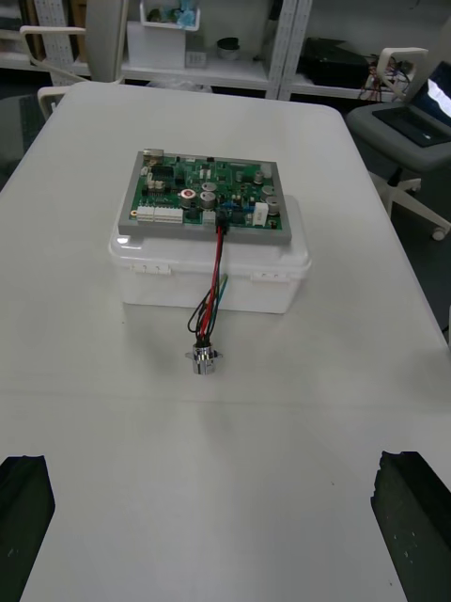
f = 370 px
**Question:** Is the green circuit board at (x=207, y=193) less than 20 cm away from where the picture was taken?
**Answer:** no

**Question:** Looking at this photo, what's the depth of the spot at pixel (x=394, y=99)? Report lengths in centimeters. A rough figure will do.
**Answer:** 243 cm

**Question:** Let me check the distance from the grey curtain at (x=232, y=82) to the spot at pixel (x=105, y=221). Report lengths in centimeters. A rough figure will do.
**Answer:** I can't find the grey curtain in this picture.

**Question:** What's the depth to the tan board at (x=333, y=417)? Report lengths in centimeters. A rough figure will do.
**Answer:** I can't find the tan board in this picture.

